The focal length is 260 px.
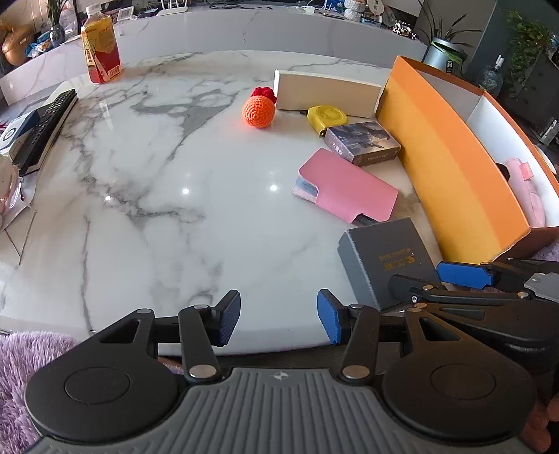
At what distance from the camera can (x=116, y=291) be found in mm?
190

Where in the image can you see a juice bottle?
[101,49]

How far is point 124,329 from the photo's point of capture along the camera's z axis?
7.7cm

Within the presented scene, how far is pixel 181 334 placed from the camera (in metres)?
0.08

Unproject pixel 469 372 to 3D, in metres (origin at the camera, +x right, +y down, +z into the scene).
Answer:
(0.051, 0.038, 0.049)

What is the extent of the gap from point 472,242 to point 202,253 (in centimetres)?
25.2

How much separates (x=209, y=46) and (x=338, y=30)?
2.705 feet

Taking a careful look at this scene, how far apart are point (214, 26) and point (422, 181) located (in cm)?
158.7

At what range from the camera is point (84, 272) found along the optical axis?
0.631ft

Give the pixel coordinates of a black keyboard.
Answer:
(45,131)

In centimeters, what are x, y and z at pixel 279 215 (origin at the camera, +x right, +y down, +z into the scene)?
(0.0, -1.7, 24.8)

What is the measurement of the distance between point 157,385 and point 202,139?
29.4 cm

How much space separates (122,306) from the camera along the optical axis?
184 millimetres

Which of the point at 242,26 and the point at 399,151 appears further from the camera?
the point at 242,26

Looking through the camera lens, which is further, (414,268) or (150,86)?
(150,86)

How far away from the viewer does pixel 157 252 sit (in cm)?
21.3

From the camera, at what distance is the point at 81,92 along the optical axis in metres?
0.35

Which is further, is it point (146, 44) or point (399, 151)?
point (146, 44)

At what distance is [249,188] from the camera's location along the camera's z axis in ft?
0.86
